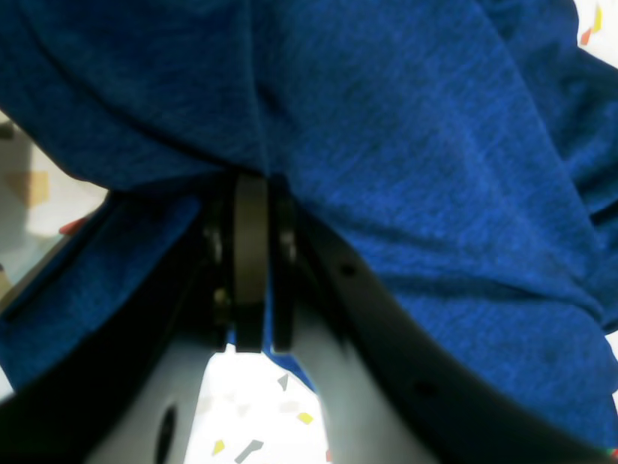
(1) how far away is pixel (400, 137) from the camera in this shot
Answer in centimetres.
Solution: 13.0 cm
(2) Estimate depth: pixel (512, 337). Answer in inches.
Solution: 6.4 in
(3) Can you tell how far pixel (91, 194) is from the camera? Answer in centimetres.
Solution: 12.5 cm
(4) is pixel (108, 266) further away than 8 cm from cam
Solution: yes
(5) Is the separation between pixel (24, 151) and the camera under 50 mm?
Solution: no
